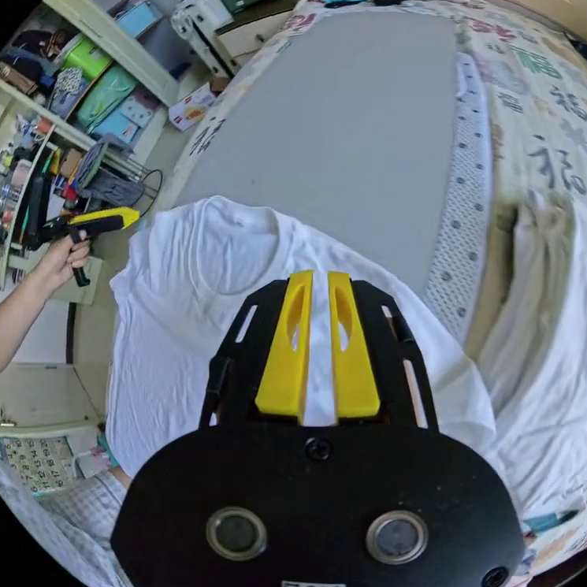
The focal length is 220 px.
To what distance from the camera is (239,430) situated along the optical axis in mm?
52

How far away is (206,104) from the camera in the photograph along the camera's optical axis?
1418 millimetres

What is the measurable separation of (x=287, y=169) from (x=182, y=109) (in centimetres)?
200.2

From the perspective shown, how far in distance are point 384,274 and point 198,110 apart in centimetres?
219.4

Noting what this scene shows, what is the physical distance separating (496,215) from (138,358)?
79.0cm

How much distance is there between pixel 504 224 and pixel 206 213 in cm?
54.5

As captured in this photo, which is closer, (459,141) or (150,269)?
(459,141)

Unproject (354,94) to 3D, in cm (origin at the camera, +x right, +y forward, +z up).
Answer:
(11.9, 34.8, 43.4)

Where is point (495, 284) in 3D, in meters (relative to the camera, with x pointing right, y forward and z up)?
(0.282, 0.228, 0.009)

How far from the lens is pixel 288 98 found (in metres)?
0.420

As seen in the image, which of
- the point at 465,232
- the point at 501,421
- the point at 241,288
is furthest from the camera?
the point at 241,288

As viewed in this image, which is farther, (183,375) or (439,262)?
(183,375)

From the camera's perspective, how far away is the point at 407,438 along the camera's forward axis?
4.5 cm

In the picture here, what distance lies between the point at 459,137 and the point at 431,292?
0.296 metres

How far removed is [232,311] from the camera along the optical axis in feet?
1.217

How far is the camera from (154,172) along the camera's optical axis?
1.692 metres

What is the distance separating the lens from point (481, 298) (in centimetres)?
23.4

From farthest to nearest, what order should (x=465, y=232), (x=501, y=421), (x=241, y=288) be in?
(x=241, y=288), (x=465, y=232), (x=501, y=421)

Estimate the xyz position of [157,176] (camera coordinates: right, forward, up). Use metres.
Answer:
(-1.275, 1.654, 1.019)

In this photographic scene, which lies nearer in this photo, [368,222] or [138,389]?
[368,222]

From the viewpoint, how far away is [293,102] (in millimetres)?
410

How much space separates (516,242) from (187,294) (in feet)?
1.839

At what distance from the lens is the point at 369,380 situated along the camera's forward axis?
65mm
